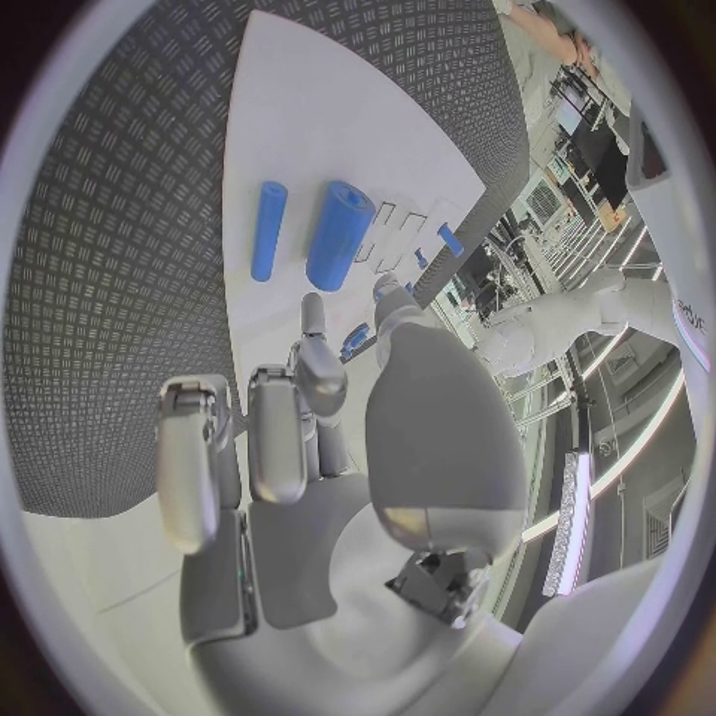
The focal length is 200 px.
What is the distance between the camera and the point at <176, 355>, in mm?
Close to 131 mm.
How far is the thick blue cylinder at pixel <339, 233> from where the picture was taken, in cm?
It's roughly 12.2 cm from the lens.
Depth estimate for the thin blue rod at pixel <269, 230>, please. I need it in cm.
Roughly 9.6 cm from the viewpoint.
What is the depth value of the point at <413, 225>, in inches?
It's about 7.3 in away.
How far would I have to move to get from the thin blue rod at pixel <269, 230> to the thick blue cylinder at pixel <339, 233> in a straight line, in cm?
Straight line: 4.6 cm.
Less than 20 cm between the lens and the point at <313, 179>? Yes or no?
Yes.
